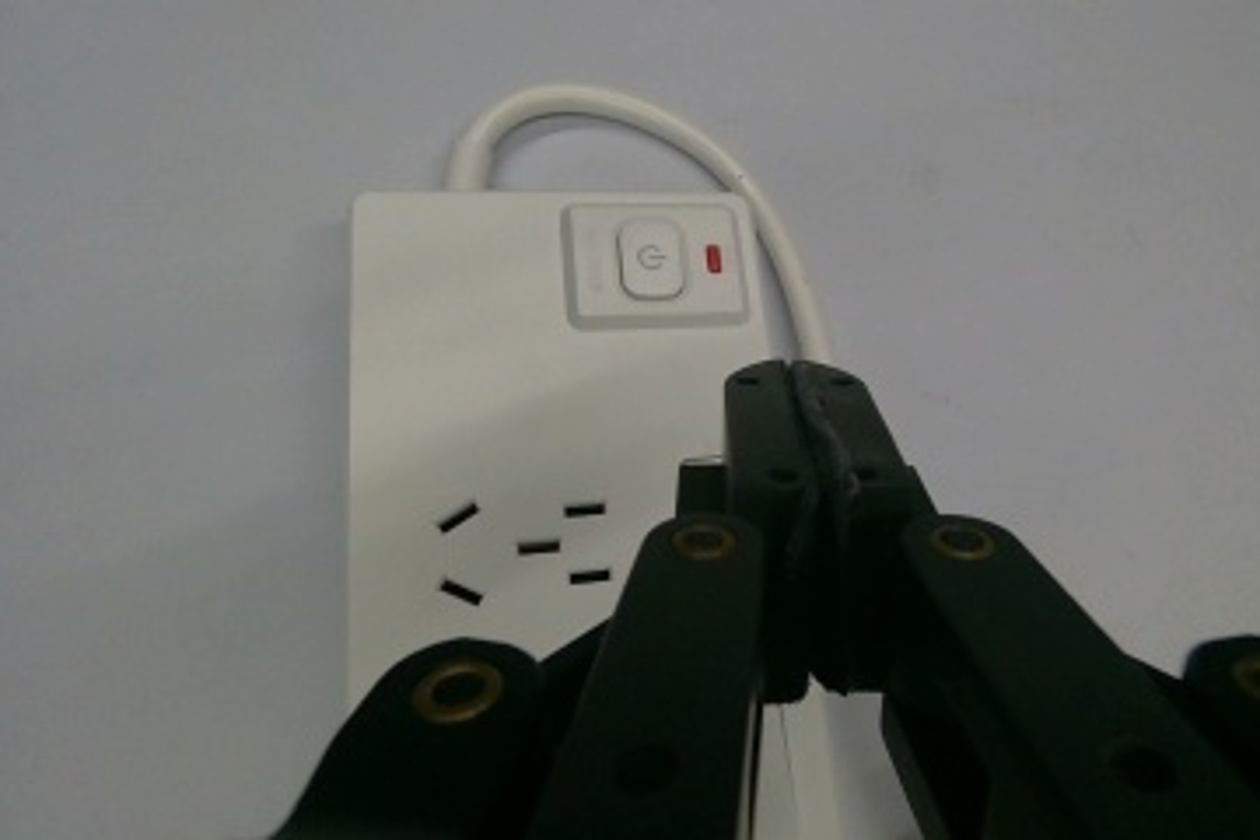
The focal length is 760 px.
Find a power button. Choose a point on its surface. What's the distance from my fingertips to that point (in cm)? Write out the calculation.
Where the fingertips would meet: at (803, 434), depth ≈ 11.2 cm
Power button: at (649, 243), depth ≈ 16.4 cm
Forward = object depth - fingertip depth = 16.4 - 11.2 = 5.2 cm
Right of the fingertips ≈ -2.8 cm
Down from the fingertips ≈ -4.0 cm
Total distance = √(forward² + right² + down²) = √(5.2² + (-2.8)² + (-4.0)²) = 7.1 cm
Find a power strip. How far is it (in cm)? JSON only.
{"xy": [561, 316], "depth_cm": 15.8}
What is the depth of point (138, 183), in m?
0.171
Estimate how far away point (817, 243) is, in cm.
20.2
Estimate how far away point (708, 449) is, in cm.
15.6
